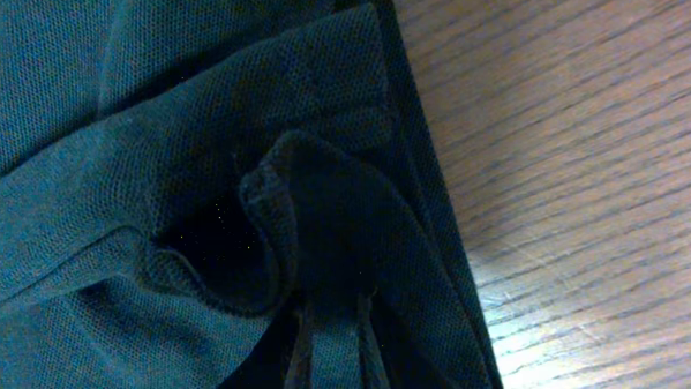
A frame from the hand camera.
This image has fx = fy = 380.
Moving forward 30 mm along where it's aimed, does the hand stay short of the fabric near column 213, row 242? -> no
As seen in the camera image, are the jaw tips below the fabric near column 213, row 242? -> yes
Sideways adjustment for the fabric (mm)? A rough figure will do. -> 33 to the left
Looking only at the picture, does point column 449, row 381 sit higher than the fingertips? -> no
